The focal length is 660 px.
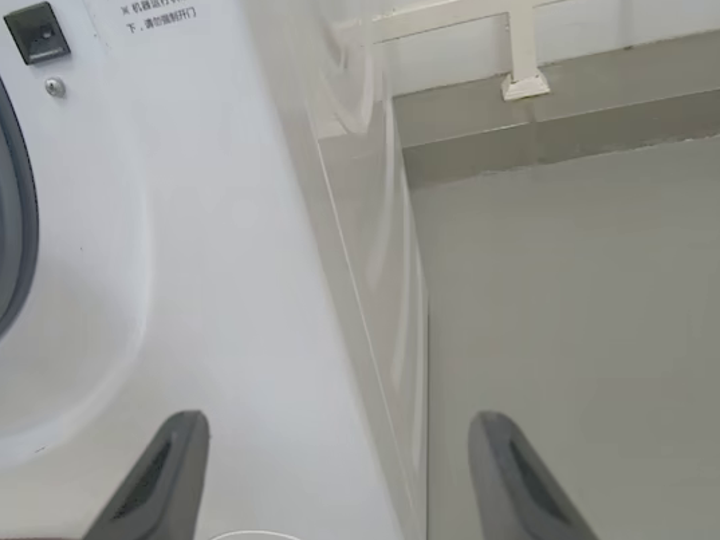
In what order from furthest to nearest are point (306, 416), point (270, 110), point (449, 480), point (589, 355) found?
point (589, 355)
point (449, 480)
point (306, 416)
point (270, 110)

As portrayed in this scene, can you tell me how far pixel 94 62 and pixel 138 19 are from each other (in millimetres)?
40

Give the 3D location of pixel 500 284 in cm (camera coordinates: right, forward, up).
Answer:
(16.6, 79.6, -1.8)

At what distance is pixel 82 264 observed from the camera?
1.126 feet

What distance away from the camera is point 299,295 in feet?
1.057

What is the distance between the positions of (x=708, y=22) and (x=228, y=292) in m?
0.991

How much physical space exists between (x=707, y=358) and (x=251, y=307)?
0.491 m

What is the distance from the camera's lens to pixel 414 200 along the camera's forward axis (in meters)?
1.007

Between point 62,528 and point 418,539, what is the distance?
0.266 meters

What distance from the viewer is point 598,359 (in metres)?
0.663

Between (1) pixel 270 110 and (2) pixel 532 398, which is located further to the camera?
(2) pixel 532 398

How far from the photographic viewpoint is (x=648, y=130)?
950 mm

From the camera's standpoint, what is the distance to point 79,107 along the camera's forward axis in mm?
291

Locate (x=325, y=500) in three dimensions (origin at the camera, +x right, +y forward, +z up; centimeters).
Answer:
(-2.3, 41.9, -15.1)

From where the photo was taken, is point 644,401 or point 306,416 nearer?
point 306,416

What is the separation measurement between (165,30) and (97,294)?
0.160 metres

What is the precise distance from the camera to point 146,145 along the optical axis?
0.925ft

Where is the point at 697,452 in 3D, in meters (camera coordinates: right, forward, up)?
(0.282, 0.553, -0.153)

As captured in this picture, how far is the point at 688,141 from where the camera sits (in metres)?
0.949

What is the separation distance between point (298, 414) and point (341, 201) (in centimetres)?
12.4

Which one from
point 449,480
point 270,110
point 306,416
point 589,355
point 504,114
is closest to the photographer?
point 270,110

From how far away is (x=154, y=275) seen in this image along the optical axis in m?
0.322

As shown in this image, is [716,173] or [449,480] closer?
[449,480]
